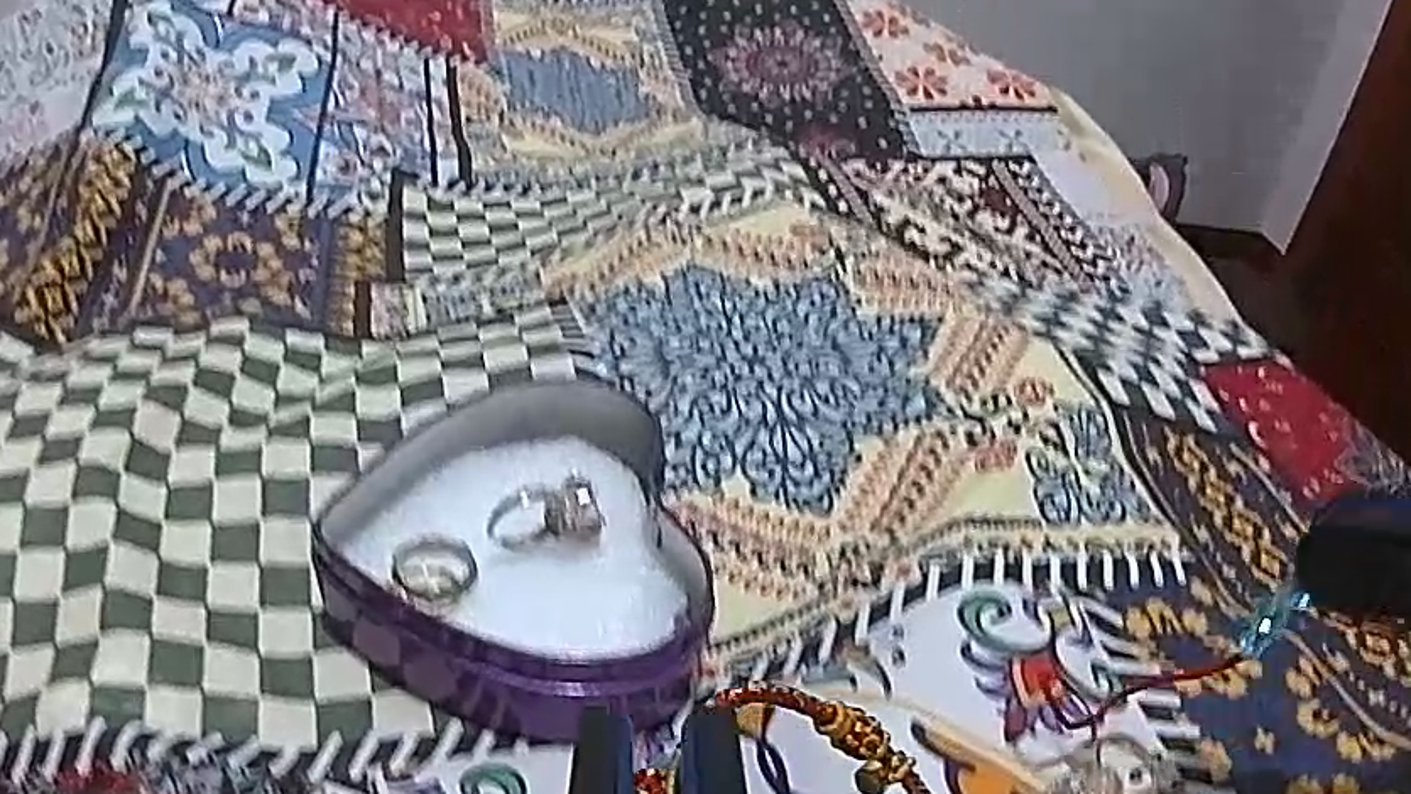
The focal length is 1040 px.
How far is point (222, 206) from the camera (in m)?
0.45
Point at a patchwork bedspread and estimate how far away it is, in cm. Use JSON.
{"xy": [36, 750], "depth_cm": 21.9}
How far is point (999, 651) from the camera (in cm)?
24.3
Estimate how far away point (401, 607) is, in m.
0.24
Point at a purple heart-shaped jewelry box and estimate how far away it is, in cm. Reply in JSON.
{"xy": [514, 690], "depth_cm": 24.1}
